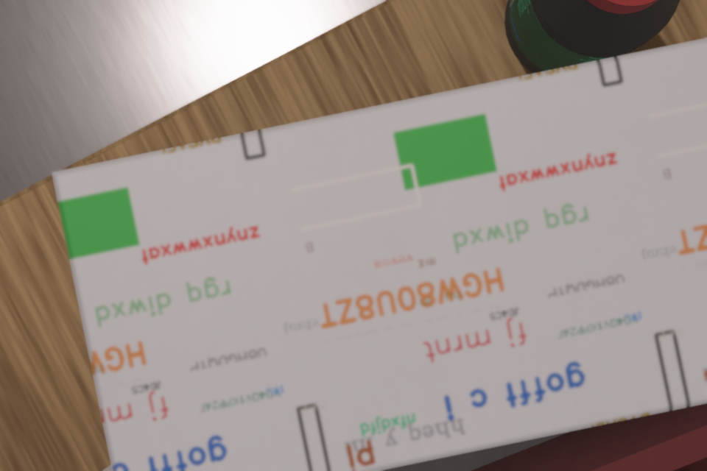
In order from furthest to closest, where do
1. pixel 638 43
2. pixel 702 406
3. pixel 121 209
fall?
pixel 702 406 > pixel 638 43 > pixel 121 209

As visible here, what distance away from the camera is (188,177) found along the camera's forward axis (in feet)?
0.718

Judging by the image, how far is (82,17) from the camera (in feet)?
4.073

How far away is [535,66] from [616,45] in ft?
0.231

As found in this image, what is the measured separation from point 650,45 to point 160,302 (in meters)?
0.319

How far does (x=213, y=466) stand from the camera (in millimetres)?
218

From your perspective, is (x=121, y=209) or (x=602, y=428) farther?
(x=602, y=428)

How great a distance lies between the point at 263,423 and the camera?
21.8cm

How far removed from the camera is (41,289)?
0.494 m

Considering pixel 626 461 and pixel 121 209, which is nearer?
pixel 121 209

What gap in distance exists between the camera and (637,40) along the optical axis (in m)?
0.413

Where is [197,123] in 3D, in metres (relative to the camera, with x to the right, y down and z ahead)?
(-0.056, -0.041, 0.495)

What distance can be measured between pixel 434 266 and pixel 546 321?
0.78 inches

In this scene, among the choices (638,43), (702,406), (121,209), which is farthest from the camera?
(702,406)

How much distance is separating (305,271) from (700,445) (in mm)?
237

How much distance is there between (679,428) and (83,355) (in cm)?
21.0

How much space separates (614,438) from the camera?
45.0 centimetres

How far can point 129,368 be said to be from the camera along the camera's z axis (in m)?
0.218

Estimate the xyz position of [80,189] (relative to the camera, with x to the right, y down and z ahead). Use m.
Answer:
(-0.044, -0.007, 0.219)

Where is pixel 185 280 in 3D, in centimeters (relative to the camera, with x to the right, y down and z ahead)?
(-2.7, 0.7, 21.9)

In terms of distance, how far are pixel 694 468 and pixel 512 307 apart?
29.7 centimetres

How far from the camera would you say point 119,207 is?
0.717 ft
